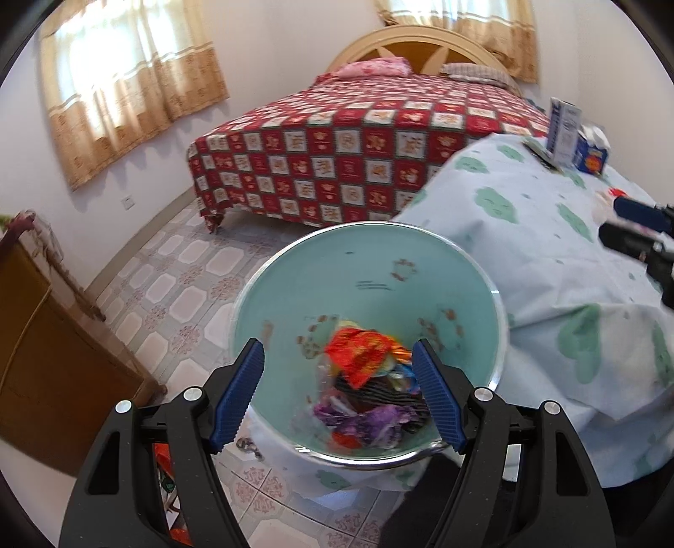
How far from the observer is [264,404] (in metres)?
0.171

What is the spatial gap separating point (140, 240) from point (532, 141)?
7.352 ft

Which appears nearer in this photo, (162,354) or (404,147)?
(404,147)

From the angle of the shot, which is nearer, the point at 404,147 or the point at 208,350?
the point at 404,147

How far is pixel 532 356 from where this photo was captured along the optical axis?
162mm

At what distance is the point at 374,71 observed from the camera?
1632 mm

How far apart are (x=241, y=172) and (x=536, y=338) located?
3.747 feet

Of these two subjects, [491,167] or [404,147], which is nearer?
[491,167]

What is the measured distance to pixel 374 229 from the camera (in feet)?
0.876

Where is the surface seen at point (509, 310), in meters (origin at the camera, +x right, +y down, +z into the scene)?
(0.147, 0.028, 0.187)

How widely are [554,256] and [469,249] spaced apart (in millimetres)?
93

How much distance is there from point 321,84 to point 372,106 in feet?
5.296

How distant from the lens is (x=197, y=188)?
1165mm

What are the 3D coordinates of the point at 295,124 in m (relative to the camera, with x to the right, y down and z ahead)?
(-0.138, -0.501, 0.738)

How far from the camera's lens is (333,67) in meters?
2.061

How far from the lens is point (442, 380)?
80 mm

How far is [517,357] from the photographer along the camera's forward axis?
0.173 m

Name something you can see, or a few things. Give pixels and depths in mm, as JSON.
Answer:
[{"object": "checked bed", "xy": [358, 143], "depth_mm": 707}]
